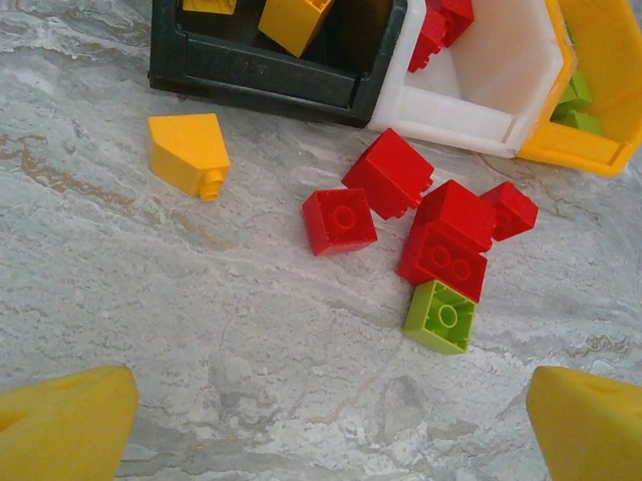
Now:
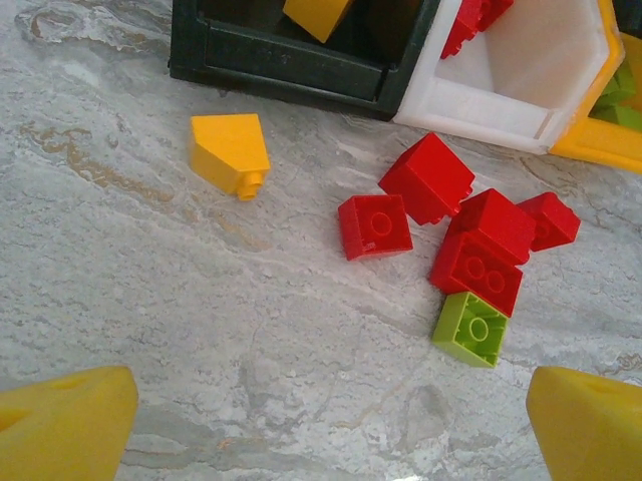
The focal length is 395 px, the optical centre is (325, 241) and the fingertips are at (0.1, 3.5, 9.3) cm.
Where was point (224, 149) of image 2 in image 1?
[182, 147]
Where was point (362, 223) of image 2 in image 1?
[326, 217]
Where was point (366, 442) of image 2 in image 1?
[344, 436]
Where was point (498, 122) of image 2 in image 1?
[467, 128]
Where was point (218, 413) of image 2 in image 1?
[188, 415]
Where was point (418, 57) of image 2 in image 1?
[388, 66]
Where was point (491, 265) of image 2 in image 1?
[455, 253]
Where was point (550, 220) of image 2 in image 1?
[509, 208]
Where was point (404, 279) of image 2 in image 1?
[373, 272]
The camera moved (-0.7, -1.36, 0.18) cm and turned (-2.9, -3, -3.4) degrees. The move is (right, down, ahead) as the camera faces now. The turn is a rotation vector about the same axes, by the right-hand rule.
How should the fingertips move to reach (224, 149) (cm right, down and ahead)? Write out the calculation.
Match in image 1: (182, 147)
Lens distortion: small
Without the rotation = (182, 147) rotated by (2.9, 3, 3.4) degrees = (210, 120)
Disparity in y = 120 − 149 = -29 px
Pixels from centre = 120 − 241 = -121 px
Depth = (focal length × move down − pixels from centre × move ahead) ÷ disparity = (395 × (-1.36) − (-121) × 0.18) ÷ (-29) = (-537.2 − (-21.78)) ÷ (-29) = -515.42 ÷ (-29) = 17.8 cm
Right of the camera = (x − centre x) × depth ÷ focal length = (224 − 325) × 17.8 ÷ 395 = -4.6 cm
Down from the camera = (y − centre y) × depth ÷ focal length = (149 − 241) × 17.8 ÷ 395 = -4.1 cm
From the fingertips = (right, down, depth) − fingertips = (-4.6, -4.1, 17.8) − (0.1, 3.5, 9.3) = (-4.7, -7.6, 8.5) cm
Would the fingertips close on that exact spot? no
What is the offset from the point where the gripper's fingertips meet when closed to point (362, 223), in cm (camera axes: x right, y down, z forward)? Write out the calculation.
Match in image 1: (326, 217)
Lens distortion: small
Without the rotation = (326, 217) rotated by (2.9, 3, 3.4) degrees = (349, 198)
Disparity in y = 198 − 223 = -25 px
Pixels from centre = 198 − 241 = -43 px
Depth = (focal length × move down − pixels from centre × move ahead) ÷ disparity = (395 × (-1.36) − (-43) × 0.18) ÷ (-25) = (-537.2 − (-7.74)) ÷ (-25) = -529.46 ÷ (-25) = 21.2 cm
Right of the camera = (x − centre x) × depth ÷ focal length = (362 − 325) × 21.2 ÷ 395 = 2.0 cm
Down from the camera = (y − centre y) × depth ÷ focal length = (223 − 241) × 21.2 ÷ 395 = -1.0 cm
From the fingertips = (right, down, depth) − fingertips = (2.0, -1.0, 21.2) − (0.1, 3.5, 9.3) = (1.9, -4.5, 11.9) cm
Would the fingertips close on that exact spot? no
